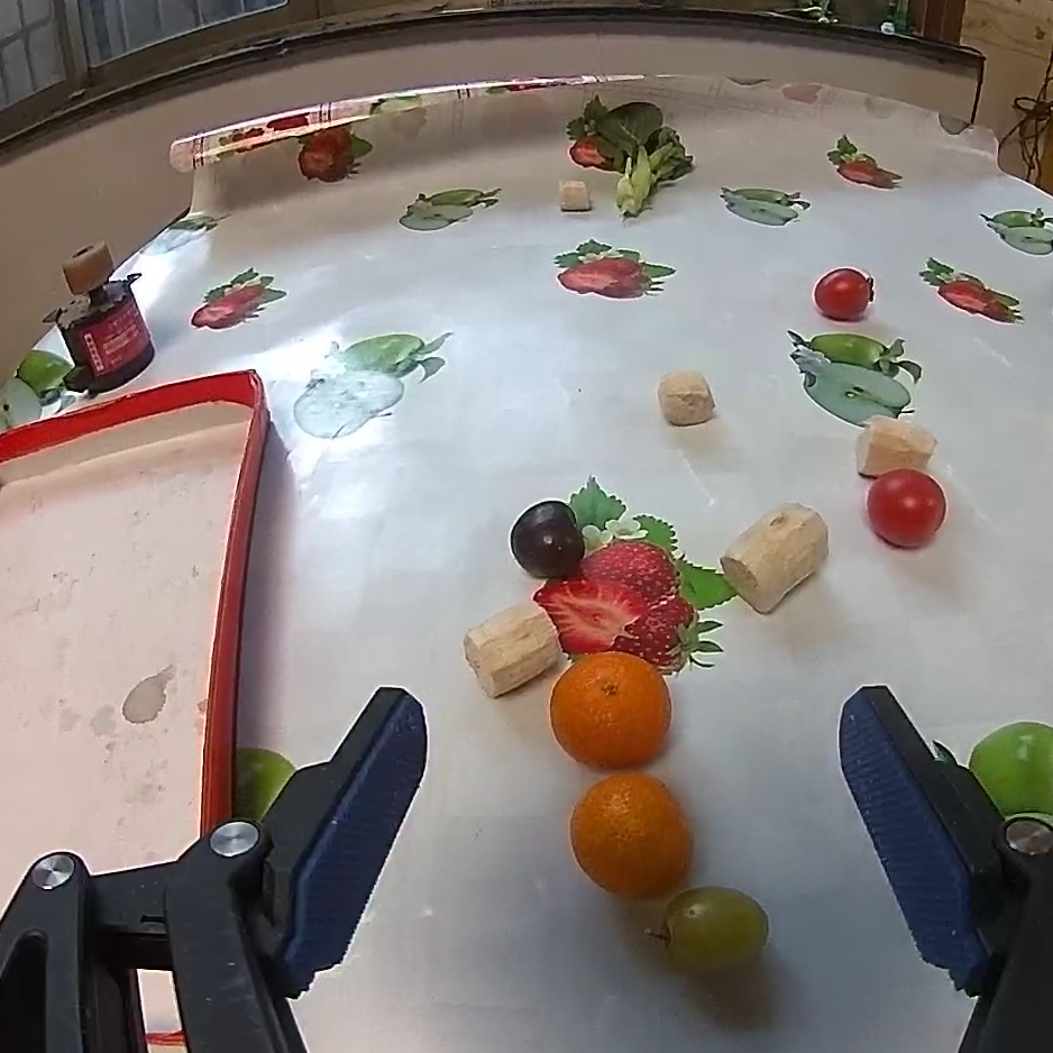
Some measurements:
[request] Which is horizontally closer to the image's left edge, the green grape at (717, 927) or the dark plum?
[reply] the dark plum
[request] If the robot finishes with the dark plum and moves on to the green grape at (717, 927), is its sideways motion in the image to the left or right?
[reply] right
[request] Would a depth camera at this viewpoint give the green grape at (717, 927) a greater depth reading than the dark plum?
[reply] no
